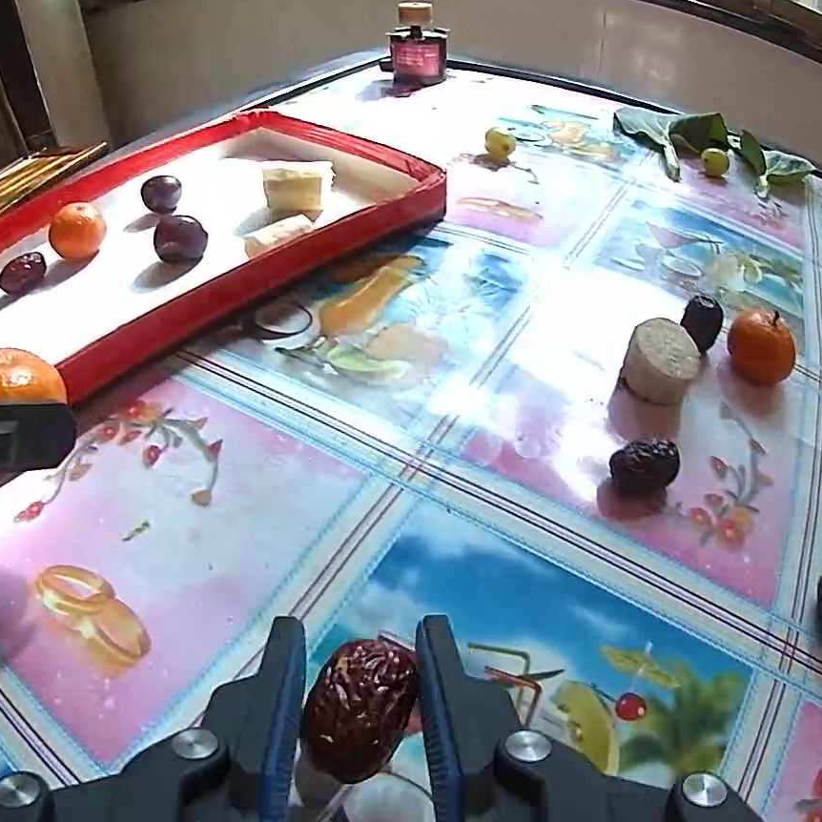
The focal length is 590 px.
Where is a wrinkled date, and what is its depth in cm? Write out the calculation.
Position in the image: (359, 702)
Edges: (312, 688), (404, 729)
Apparent size = sqrt((404 - 312)^2 + (729 - 688)^2) = 101 px
Physical size ≈ 1.8 cm
Depth = focal length * physical size / apparent size = 590 * 1.8 / 101 = 10.5 cm
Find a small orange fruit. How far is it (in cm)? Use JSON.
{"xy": [78, 228], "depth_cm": 28.0}
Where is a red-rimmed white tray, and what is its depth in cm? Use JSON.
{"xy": [136, 323], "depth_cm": 21.2}
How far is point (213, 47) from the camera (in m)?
1.263
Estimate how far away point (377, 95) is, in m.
0.457
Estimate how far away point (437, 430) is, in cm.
20.5
